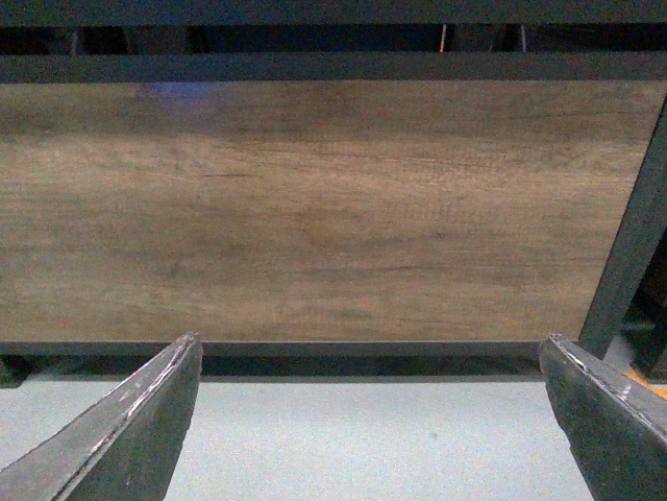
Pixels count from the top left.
- I'm wondering how far the spot at pixel [267, 333] is from the panel at [314, 209].
- I get 22.4 cm.
- What is the distance between the camera and the angled brace at [631, 240]?
- I'd estimate 51.9 cm.
- Estimate how far from the lens the panel at [314, 209] is.
- It's 51.2 cm away.
